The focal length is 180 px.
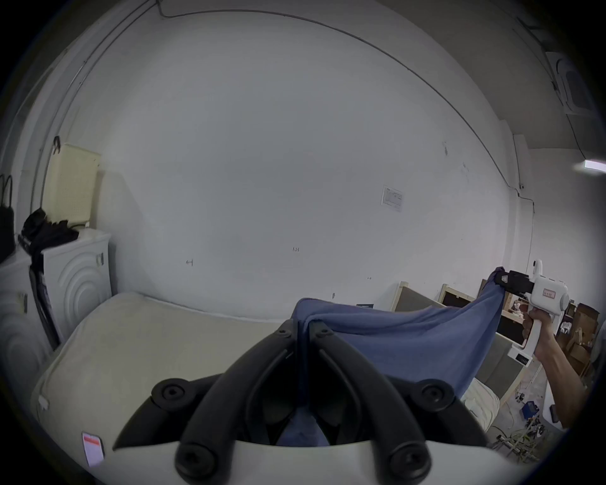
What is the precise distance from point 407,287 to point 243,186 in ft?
4.649

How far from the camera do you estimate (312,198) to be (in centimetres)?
110.1

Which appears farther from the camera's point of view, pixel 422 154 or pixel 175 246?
pixel 422 154

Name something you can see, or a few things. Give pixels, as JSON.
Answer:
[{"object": "blue cloth", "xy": [393, 341]}, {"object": "white washing machine", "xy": [75, 278]}, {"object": "cream mattress", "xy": [148, 341]}]

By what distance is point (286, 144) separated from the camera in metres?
1.010

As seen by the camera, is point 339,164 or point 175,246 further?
point 339,164

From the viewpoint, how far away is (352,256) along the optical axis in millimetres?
1233

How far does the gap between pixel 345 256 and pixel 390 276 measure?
48.8 cm

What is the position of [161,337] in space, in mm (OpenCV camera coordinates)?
(-644, 430, 571)

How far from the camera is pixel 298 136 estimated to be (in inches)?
40.09

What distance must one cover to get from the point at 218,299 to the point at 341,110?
156.4 cm

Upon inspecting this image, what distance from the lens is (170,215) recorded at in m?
0.899

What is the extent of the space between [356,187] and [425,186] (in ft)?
2.534

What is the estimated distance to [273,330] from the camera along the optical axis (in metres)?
0.951

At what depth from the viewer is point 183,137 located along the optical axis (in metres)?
0.840

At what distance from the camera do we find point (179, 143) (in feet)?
2.753

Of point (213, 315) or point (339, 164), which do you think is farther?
point (339, 164)

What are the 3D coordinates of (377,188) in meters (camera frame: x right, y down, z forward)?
(0.540, -0.400, 1.206)
